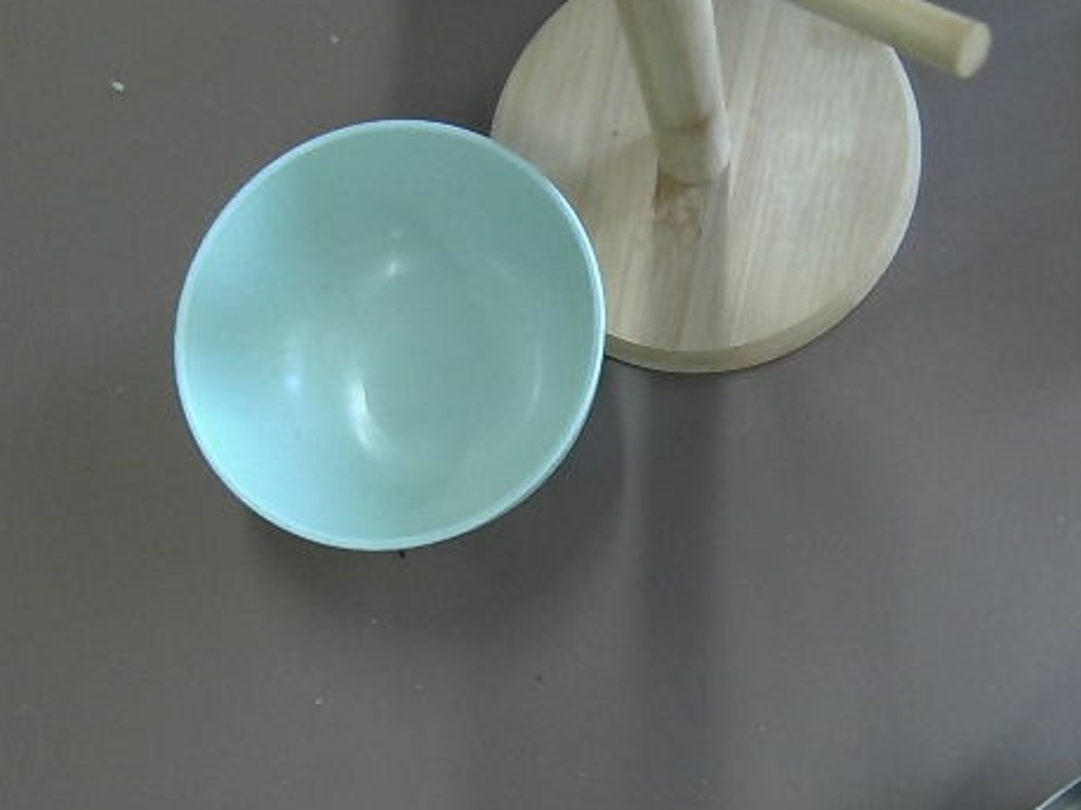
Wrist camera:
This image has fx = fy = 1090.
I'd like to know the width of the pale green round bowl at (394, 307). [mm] 135 millimetres
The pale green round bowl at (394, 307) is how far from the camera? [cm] 37.7 centimetres
